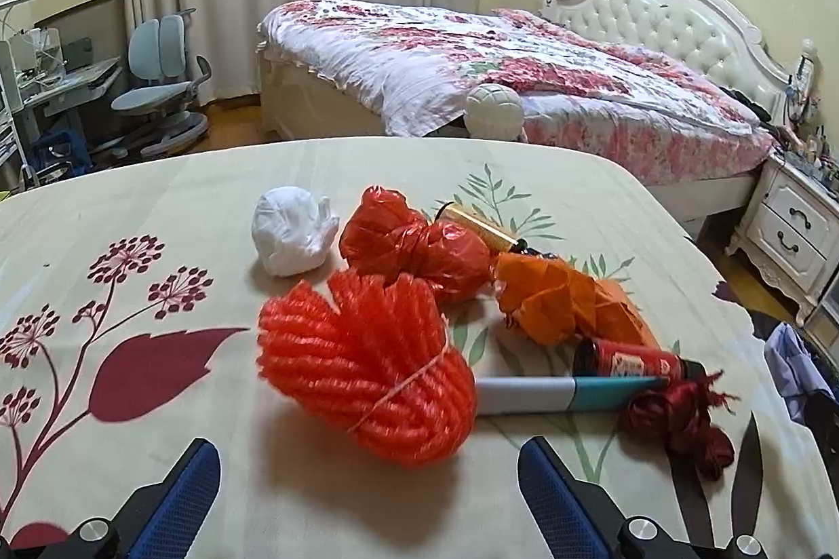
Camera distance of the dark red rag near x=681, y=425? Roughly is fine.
13 cm
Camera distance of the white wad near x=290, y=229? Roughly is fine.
20 cm
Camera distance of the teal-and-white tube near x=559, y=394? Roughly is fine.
15 cm
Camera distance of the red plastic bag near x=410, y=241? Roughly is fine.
19 cm
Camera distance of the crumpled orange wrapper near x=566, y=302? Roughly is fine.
16 cm
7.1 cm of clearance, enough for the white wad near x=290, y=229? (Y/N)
Y
